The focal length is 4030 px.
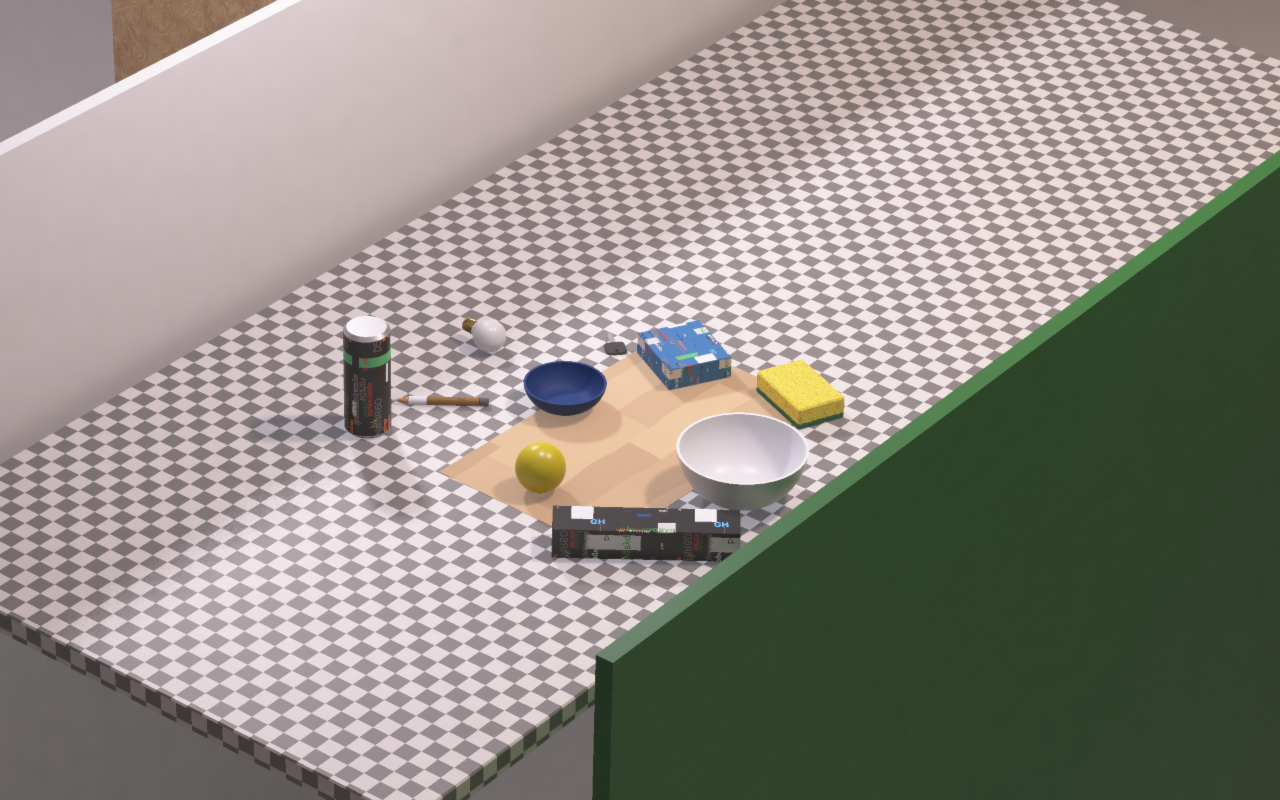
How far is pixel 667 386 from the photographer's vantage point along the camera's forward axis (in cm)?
465.2

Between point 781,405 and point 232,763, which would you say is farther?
point 232,763

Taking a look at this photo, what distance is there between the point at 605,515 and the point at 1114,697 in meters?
0.679

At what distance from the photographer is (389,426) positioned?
14.950 ft

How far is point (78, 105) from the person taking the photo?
14.584 feet

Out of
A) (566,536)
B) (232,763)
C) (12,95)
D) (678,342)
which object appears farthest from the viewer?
(12,95)

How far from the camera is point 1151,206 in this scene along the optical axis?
16.568ft

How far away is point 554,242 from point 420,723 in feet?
3.259

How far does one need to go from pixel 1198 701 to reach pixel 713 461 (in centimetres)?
74.7

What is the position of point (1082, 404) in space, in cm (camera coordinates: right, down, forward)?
(47.1, 0.5, 429.1)

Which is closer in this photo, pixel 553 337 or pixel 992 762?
pixel 992 762

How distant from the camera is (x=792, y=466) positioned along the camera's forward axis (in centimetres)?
447.1

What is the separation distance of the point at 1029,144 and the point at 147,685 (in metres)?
1.573

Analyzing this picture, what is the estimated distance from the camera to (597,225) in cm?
497.4

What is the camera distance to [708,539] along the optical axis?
170.97 inches

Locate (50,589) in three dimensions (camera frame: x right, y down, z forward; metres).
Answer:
(-0.626, 0.201, 4.283)

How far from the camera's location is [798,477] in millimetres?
4416
